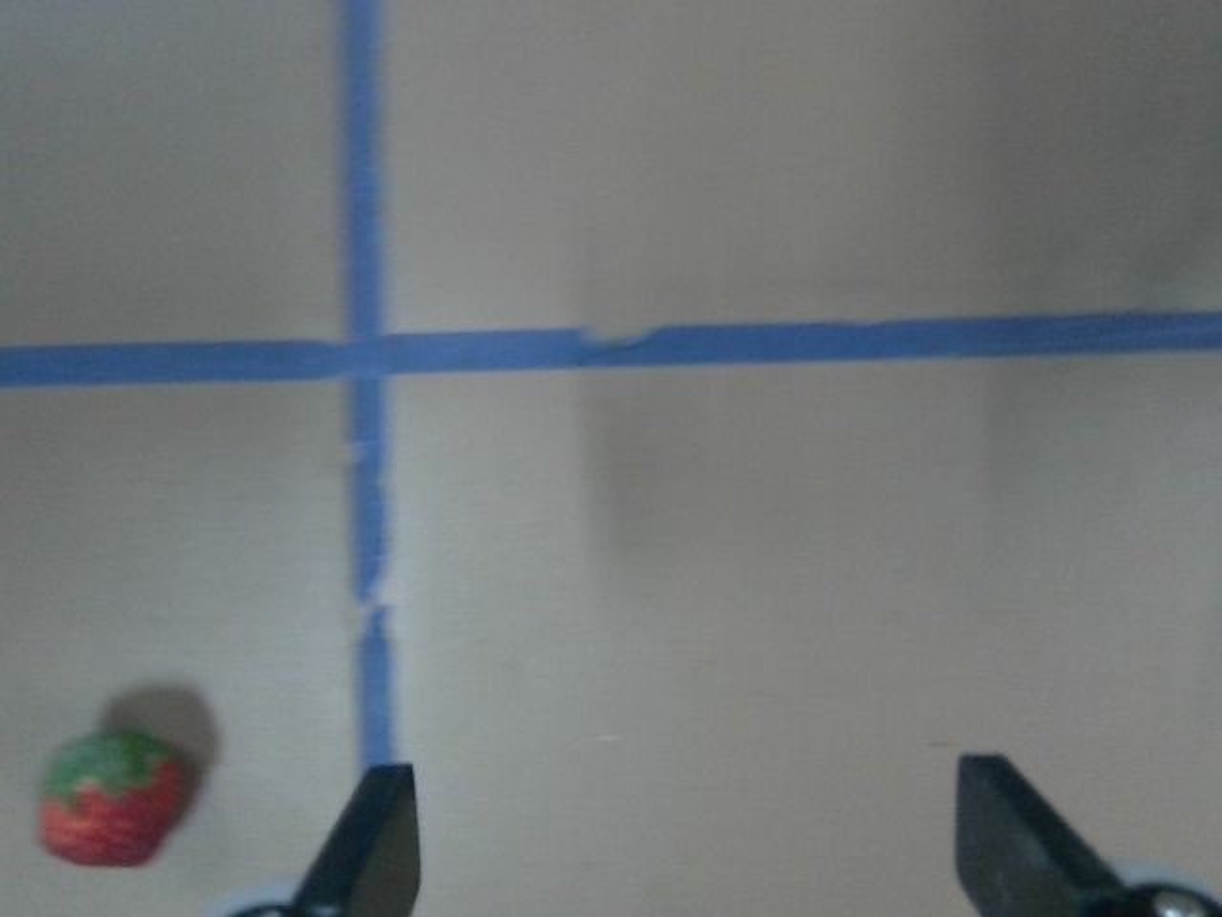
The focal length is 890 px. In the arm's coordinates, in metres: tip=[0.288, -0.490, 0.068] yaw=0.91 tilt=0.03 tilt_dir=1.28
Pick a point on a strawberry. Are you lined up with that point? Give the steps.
Strawberry: at (111, 803)
Where the gripper would land: (655, 658)
Error right in the image ≈ -0.130 m
Error up in the image ≈ -0.024 m
Image right, in the arm's axes = (cos(yaw), sin(yaw)) = (cos(0.91), sin(0.91)) = (0.614, 0.790)
Image up, in the arm's axes = (-sin(yaw), cos(yaw)) = (-0.790, 0.614)
Move = error right * image right + error up * image up = -0.130 * (0.614, 0.790) + (-0.024) * (-0.790, 0.614) = (-0.061, -0.117) m
Goal = tip + move = (0.288, -0.490) + (-0.061, -0.117) = (0.227, -0.607) m
Distance to move = sqrt((-0.061)^2 + (-0.117)^2) = 0.132 m
Lined up (within 0.02 m)? 0.132 >= 0.02, so no
